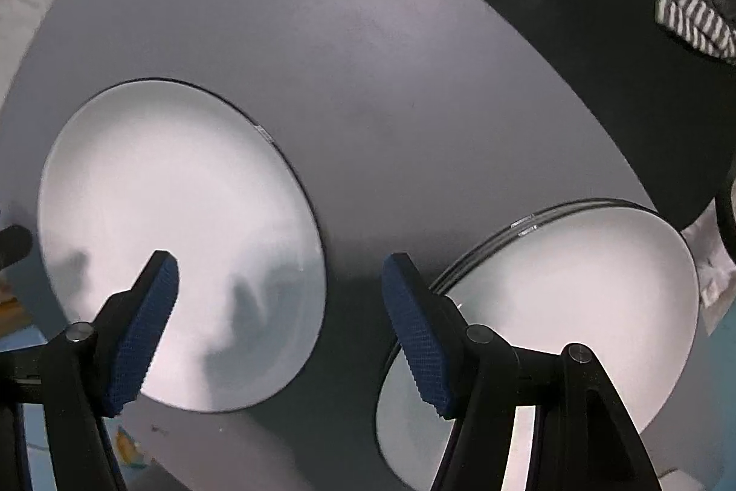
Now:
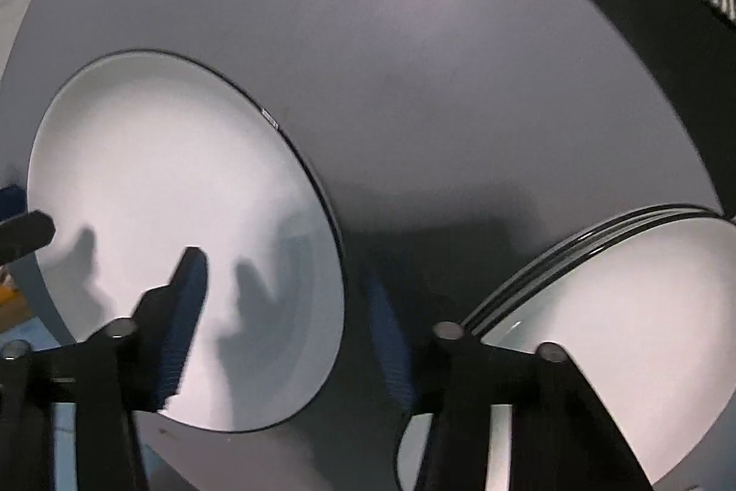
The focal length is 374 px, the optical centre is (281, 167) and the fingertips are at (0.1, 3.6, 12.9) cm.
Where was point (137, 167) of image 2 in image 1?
[143, 185]
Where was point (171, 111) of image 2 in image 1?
[175, 131]
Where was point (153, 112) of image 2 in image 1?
[158, 133]
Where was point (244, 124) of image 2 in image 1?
[241, 139]
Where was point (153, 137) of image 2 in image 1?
[159, 157]
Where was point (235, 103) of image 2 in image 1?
[233, 121]
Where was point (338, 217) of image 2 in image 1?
[326, 225]
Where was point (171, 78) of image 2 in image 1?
[175, 101]
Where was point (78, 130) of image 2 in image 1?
[88, 154]
